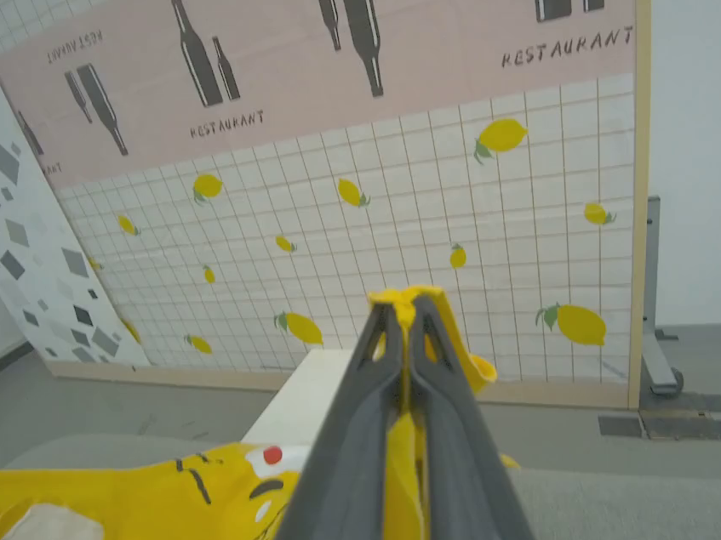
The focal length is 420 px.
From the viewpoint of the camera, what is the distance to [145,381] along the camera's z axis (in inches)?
52.71

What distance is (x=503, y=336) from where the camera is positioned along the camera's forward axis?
795 mm

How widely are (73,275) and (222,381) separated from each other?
500 mm

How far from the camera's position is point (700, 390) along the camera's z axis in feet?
2.505

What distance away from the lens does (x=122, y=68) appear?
0.830m

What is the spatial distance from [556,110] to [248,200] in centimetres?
58.8

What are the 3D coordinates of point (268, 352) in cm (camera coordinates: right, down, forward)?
(-22.6, 20.5, 106.5)

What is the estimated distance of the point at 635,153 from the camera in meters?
0.578

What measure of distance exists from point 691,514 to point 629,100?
51.8cm

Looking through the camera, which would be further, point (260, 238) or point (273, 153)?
point (260, 238)

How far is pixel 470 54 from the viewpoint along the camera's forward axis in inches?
23.67

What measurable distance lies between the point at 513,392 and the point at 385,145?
21.89 inches

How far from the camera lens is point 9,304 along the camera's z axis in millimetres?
1406

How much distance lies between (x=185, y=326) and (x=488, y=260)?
0.805 meters

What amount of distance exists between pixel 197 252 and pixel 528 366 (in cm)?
75.9

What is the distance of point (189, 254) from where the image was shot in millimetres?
1002

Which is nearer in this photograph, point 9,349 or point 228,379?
point 228,379

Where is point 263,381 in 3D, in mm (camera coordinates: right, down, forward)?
(-253, 294, 1127)

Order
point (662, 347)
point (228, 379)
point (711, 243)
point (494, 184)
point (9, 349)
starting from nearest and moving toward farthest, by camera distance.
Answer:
point (494, 184)
point (711, 243)
point (662, 347)
point (228, 379)
point (9, 349)

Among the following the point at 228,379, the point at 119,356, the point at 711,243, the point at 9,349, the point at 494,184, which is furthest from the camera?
the point at 9,349

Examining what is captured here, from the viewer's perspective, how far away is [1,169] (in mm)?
1099

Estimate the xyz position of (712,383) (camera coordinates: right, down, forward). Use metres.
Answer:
(0.701, 0.226, 0.772)

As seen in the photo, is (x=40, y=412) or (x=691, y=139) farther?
(x=40, y=412)
